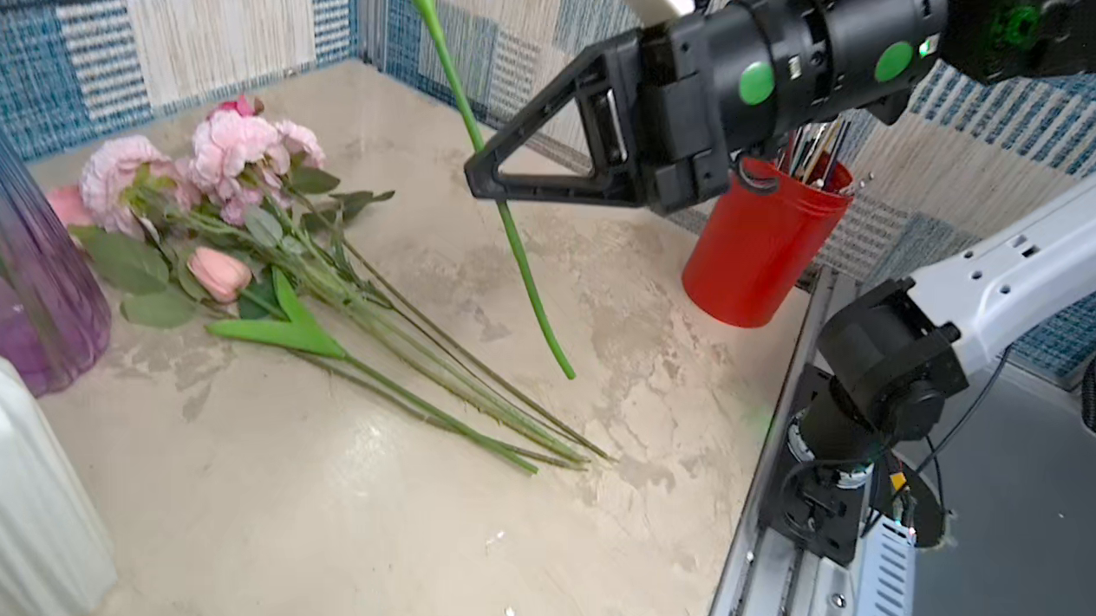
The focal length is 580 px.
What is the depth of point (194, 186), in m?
0.512
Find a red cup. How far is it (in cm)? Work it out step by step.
Location: (763, 237)
Edges: (706, 311), (796, 179)
Apparent size = sqrt((796 - 706)^2 + (311 - 179)^2) = 160 px
Actual size: about 15.1 cm
Depth = focal length * actual size / apparent size = 580 * 15.1 / 160 = 54.7 cm
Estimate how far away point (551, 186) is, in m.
0.275
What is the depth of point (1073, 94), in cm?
54.4
